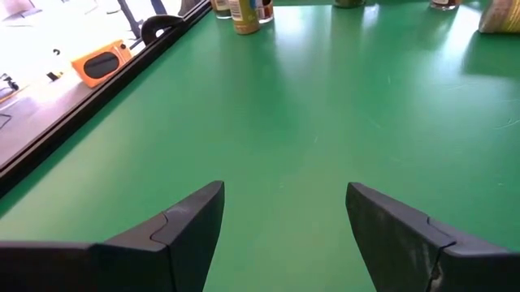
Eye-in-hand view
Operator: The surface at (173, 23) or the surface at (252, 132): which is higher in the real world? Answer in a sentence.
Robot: It's the surface at (173, 23).
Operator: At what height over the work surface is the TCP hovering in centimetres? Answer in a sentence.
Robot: The tips are 9.5 centimetres up.
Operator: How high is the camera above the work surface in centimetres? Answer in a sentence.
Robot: It's 18.9 centimetres up.
